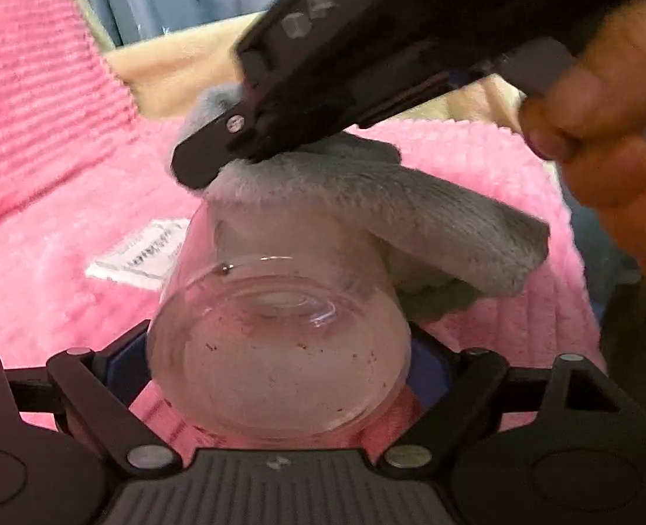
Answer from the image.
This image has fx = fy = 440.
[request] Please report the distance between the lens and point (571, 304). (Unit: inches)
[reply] ~8.3 inches
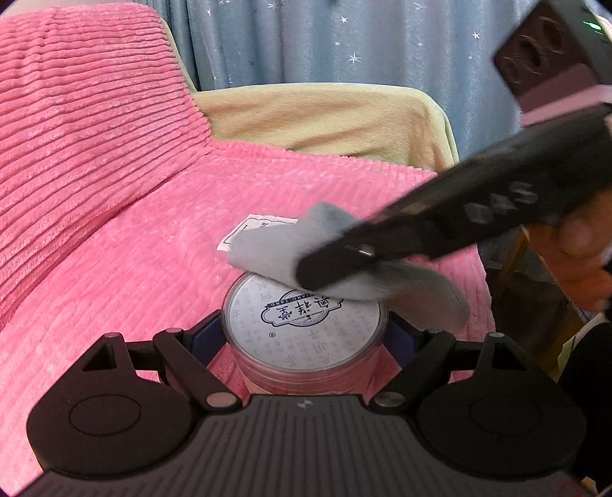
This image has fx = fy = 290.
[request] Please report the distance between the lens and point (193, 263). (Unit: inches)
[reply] ~10.4 inches
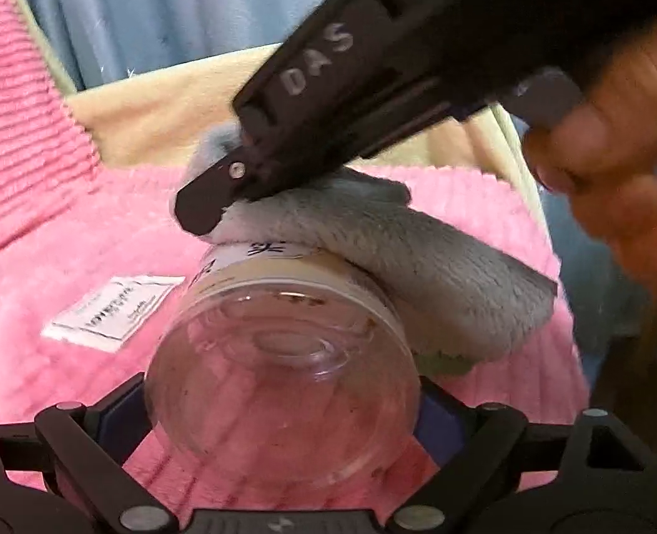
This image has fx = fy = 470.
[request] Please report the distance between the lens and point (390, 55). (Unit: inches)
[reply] ~3.4 inches
